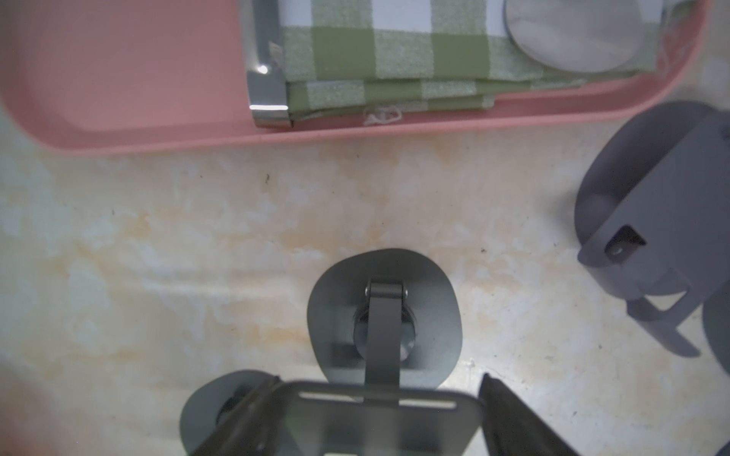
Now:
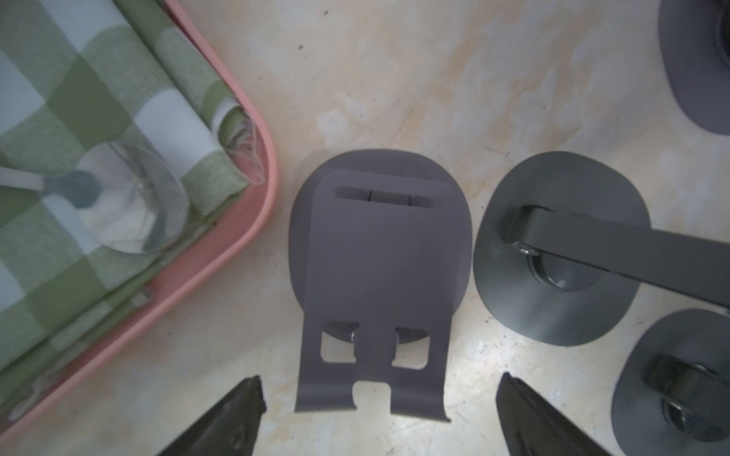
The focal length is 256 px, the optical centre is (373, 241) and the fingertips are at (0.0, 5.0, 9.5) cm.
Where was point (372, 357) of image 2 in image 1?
[631, 276]
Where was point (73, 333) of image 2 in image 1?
[440, 90]
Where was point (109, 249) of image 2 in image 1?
[511, 44]
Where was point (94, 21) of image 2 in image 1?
out of view
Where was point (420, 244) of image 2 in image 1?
out of view
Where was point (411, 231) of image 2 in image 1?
out of view
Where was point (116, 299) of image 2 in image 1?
[482, 89]
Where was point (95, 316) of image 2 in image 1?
[462, 90]
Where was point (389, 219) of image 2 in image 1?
out of view
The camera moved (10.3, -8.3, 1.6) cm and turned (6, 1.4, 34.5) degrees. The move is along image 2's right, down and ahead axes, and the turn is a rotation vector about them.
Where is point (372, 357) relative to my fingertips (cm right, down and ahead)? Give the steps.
In image 1: (631, 276)
Lens distortion: small
Without the rotation = (631, 276) rotated by (-6, -1.4, -34.5) degrees = (599, 154)
Shift in x = 599 - 372 = 227 px
Pixels from centre = 599 - 373 = 226 px
Depth = (focal length × move right - pixels from centre × move ahead) / shift = (256 × 10.3 - 226 × 1.6) / 227 = (2636.8 - 361.6) / 227 = 2275.2 / 227 = 10.0 cm
Right of the camera ≈ -0.1 cm
Down from the camera ≈ 4.3 cm
From the fingertips = (right, down, depth) - fingertips = (-0.1, 4.3, 10.0) - (0.0, 5.0, 9.5) = (-0.1, -0.7, 0.5) cm
If I closed now, would that point be between the fingertips? maybe
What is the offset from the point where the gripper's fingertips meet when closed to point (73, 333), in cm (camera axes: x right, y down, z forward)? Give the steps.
In image 1: (440, 90)
Lens distortion: small
Without the rotation = (440, 90) rotated by (-6, -1.4, -34.5) degrees = (346, 114)
Shift in x = 346 - 73 = 273 px
Pixels from centre = 346 - 373 = -27 px
Depth = (focal length × move right - pixels from centre × move ahead) / shift = (256 × 10.3 - (-27) × 1.6) / 273 = (2636.8 - (-43.2)) / 273 = 2680 / 273 = 9.8 cm
Right of the camera ≈ -11.6 cm
Down from the camera ≈ 3.3 cm
From the fingertips = (right, down, depth) - fingertips = (-11.6, 3.3, 9.8) - (0.0, 5.0, 9.5) = (-11.6, -1.7, 0.3) cm
If I closed now, would that point be between the fingertips? no
